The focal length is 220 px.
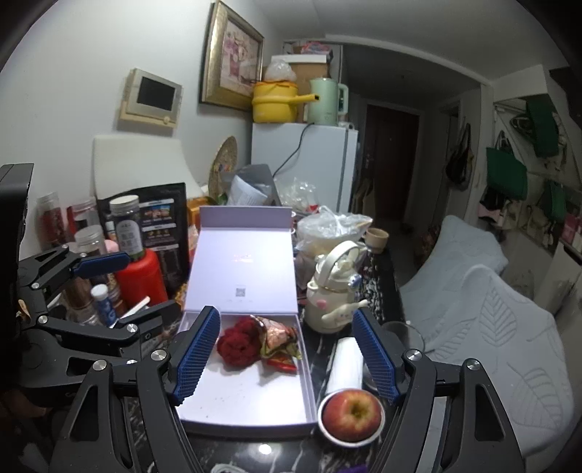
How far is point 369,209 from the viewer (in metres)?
1.208

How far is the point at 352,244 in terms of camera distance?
15.17 inches

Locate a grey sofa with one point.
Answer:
(491,309)

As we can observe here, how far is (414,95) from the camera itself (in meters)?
2.064

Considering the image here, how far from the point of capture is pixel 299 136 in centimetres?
94.3

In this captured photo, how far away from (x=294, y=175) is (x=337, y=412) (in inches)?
38.63

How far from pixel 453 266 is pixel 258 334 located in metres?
0.710

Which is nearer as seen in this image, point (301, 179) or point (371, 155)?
point (301, 179)

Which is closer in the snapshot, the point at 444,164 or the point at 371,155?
the point at 444,164

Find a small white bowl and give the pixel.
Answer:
(337, 441)

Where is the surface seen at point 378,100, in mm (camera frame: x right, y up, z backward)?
(1508, 2414, -2839)

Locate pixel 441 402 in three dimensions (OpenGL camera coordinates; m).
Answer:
(0.316, -0.314, -0.290)

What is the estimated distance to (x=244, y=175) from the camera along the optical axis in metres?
0.642

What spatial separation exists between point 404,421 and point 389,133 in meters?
3.918

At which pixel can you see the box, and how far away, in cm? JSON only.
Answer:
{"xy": [247, 397], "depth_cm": 30.1}

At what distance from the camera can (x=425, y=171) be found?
2814 mm

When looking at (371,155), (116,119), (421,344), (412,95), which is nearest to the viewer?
(421,344)

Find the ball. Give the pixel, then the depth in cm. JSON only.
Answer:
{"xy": [238, 346], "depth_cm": 34.7}

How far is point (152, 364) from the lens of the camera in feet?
0.192

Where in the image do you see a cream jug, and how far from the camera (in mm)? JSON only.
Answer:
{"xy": [333, 302], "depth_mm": 392}

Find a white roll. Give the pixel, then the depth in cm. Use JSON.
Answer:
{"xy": [346, 364], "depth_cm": 34.6}

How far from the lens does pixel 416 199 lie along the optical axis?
312.2 centimetres

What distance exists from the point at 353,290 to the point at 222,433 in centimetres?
32.5
